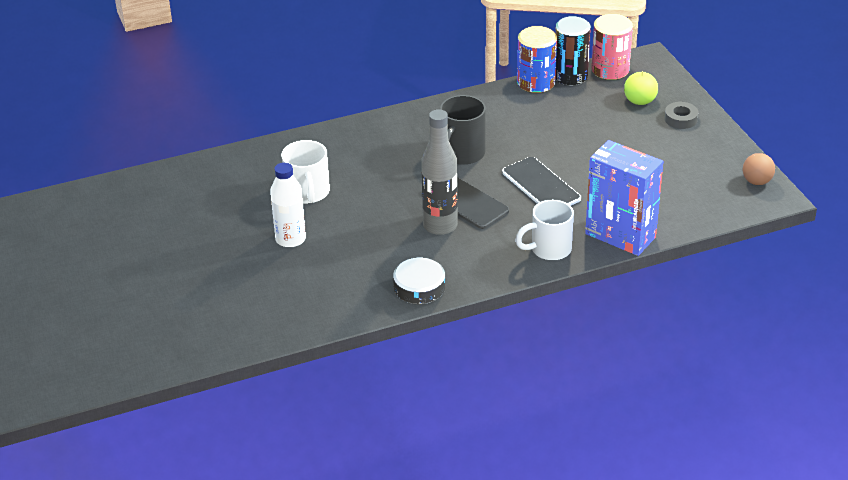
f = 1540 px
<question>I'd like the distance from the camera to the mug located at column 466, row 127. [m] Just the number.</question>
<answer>2.76</answer>
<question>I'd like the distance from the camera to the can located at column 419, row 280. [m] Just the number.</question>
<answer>2.51</answer>
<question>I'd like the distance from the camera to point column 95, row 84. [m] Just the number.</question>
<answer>4.66</answer>
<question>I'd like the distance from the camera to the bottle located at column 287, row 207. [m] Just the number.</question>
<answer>2.58</answer>
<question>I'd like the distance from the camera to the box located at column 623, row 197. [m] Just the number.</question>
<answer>2.55</answer>
